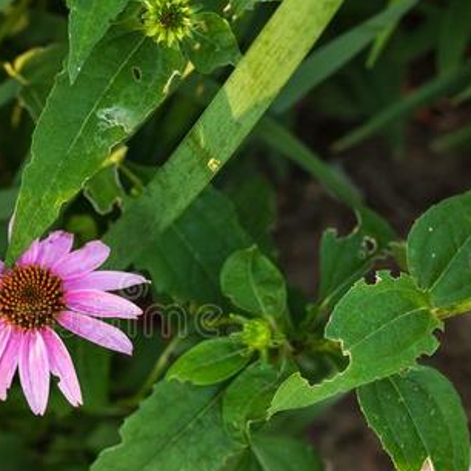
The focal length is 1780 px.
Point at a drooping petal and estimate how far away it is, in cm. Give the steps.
Pixel: (105, 280)
Edge pixels: (63, 283), (146, 279)
Size in pixels = √((146 - 63)² + (283 - 279)²) = 83 px
Physical size ≈ 3.1 cm
Distance = focal length · physical size / size in pixels = 1780 · 3.1 / 83 = 66.5 cm
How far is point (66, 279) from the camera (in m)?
0.666
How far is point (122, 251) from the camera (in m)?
0.671
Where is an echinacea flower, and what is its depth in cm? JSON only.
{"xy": [34, 313], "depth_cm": 66.3}
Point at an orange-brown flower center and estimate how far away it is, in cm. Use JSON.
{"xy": [30, 297], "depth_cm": 66.1}
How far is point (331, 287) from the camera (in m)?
0.697
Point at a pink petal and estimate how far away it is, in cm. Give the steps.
Pixel: (34, 373)
Edge pixels: (31, 333), (39, 414)
Size in pixels = √((39 - 31)² + (414 - 333)²) = 81 px
Physical size ≈ 3.0 cm
Distance = focal length · physical size / size in pixels = 1780 · 3.0 / 81 = 65.9 cm
